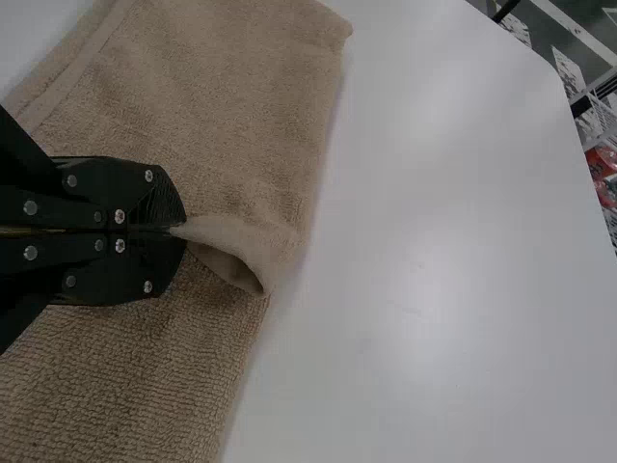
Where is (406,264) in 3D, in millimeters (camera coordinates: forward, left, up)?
(285, -70, -27)

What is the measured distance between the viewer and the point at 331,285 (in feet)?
0.809

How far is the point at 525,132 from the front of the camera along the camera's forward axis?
19.28 inches

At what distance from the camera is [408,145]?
1.181ft

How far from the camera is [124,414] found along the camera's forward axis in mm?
165

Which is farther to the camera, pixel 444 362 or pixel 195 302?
pixel 444 362

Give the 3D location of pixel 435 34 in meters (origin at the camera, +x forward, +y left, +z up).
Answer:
(0.514, -0.167, 0.266)

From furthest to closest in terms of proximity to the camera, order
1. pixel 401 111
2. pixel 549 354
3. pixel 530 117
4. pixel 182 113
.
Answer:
pixel 530 117 > pixel 401 111 > pixel 549 354 > pixel 182 113

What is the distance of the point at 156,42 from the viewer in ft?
0.886

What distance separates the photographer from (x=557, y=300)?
0.345 metres

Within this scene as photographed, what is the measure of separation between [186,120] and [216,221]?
8.3 centimetres

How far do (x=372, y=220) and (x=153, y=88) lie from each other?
17.9 cm

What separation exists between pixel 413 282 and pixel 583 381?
0.173 meters

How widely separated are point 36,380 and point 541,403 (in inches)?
12.38

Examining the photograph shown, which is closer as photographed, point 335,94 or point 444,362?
point 444,362

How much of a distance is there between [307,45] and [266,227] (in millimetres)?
202

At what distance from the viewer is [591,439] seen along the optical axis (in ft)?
0.917

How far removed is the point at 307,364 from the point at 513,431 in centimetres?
15.6

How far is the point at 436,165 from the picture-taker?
14.35 inches

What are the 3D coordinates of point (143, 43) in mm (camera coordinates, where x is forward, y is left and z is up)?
(263, 119, 130)

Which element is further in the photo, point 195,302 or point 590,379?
point 590,379

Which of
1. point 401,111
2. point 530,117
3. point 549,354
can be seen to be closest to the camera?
point 549,354

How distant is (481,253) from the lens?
33.2cm
